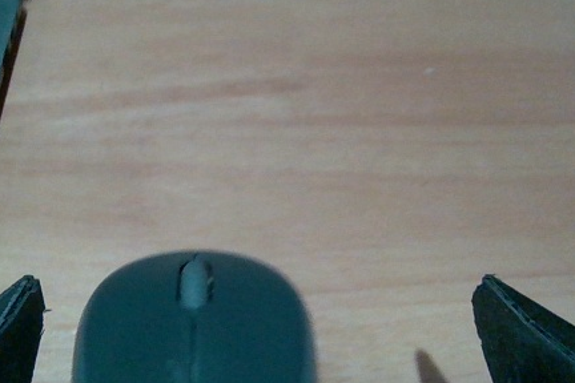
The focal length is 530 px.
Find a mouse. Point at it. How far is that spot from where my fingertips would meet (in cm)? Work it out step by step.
Where the fingertips would meet: pixel (252, 298), depth ≈ 10.0 cm
Mouse: pixel (194, 374), depth ≈ 10.5 cm
Ahead = object depth − fingertip depth = 10.5 − 10.0 = 0.5 cm
Right of the fingertips ≈ -1.1 cm
Down from the fingertips ≈ 1.6 cm
Distance = √(ahead² + right² + down²) = √(0.5² + (-1.1)² + 1.6²) = 2.0 cm
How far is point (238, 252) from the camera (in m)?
0.17
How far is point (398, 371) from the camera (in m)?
0.15
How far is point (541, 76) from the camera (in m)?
0.23
